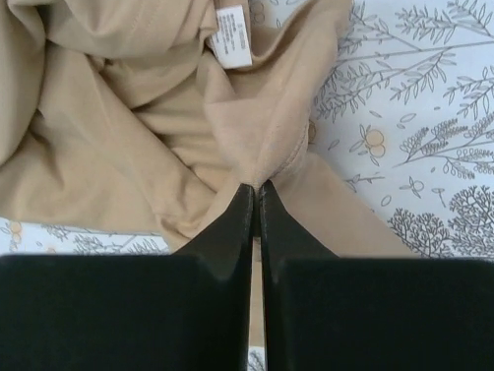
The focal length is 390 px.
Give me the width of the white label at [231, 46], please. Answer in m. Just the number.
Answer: 0.018
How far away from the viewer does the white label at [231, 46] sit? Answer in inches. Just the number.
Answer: 8.0
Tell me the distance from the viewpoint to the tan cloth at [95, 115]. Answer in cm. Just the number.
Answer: 24.4
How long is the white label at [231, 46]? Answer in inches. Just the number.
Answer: 1.2
